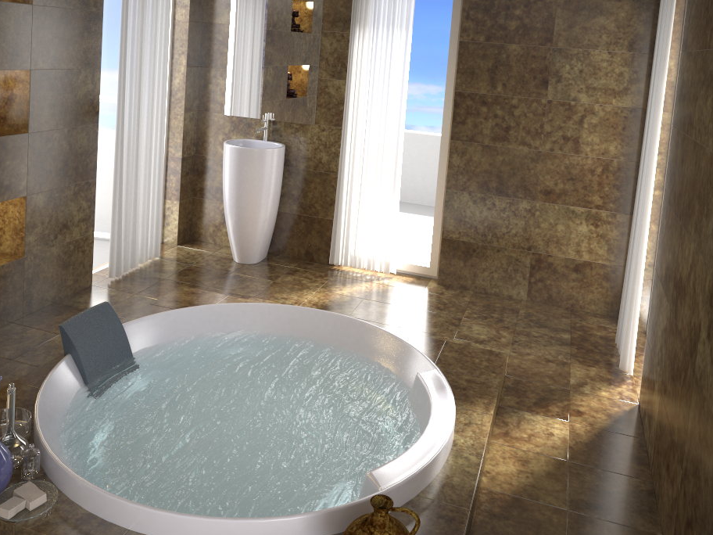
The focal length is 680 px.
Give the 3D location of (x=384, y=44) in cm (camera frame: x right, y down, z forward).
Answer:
(20, -160, 472)

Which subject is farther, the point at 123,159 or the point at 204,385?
the point at 123,159

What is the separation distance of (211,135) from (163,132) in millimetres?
528

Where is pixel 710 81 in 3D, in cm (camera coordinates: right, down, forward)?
(130, -67, 241)

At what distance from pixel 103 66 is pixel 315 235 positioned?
2140 mm

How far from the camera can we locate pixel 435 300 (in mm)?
4813

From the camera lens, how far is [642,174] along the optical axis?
387cm

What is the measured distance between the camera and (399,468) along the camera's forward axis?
265 cm

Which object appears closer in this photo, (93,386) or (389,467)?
(389,467)

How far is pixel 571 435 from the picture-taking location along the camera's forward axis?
11.0ft

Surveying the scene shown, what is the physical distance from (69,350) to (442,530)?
1813 millimetres

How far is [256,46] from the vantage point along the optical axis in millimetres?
5015

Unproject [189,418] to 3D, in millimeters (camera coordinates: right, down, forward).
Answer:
(-704, 616, 3072)

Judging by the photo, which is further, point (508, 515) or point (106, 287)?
point (106, 287)

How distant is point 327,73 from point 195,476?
3.10 meters

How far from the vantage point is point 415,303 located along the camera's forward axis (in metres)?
4.75

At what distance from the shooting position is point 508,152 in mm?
4679

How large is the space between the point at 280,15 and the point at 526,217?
92.6 inches

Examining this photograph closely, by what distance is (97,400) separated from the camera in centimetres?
314

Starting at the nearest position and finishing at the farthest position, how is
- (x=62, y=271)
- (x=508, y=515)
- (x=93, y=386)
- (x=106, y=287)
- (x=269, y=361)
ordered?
(x=508, y=515)
(x=93, y=386)
(x=269, y=361)
(x=62, y=271)
(x=106, y=287)

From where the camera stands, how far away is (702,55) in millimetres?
2583

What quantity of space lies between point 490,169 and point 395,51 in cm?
108

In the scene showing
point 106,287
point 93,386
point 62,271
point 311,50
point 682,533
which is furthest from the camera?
point 311,50
